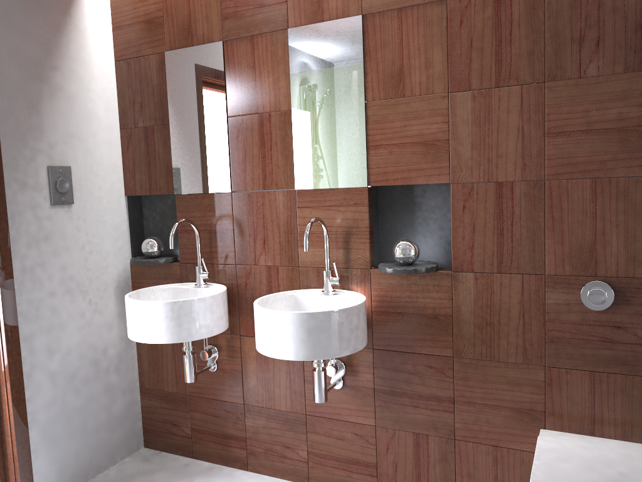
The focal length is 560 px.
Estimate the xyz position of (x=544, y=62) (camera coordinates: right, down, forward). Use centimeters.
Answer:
(73, -58, 181)

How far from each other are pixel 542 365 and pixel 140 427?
196 centimetres

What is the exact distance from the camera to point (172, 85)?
8.16 ft

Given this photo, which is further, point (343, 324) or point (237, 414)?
point (237, 414)

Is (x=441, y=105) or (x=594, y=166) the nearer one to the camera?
(x=594, y=166)

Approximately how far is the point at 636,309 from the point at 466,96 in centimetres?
89

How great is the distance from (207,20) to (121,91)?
57 cm

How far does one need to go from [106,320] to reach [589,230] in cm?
207

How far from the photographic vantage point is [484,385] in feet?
6.60

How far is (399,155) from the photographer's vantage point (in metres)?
2.06

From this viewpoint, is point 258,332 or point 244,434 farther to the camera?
point 244,434

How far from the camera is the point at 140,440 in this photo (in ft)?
9.18

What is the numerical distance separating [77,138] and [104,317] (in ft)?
2.70

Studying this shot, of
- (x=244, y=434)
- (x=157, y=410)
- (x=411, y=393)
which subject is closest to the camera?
(x=411, y=393)

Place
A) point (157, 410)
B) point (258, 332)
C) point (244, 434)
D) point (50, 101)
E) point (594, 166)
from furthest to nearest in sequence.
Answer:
point (157, 410) > point (244, 434) > point (50, 101) > point (258, 332) > point (594, 166)

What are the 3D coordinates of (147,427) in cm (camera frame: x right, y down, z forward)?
(-87, 93, 279)

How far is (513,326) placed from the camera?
1943 millimetres

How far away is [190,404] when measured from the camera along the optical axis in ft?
8.69

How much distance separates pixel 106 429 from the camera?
8.54 ft

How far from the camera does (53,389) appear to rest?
7.70ft

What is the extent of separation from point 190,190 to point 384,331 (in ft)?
3.52

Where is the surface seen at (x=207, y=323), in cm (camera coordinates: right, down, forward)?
(-45, 33, 221)

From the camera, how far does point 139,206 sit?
2.78 m
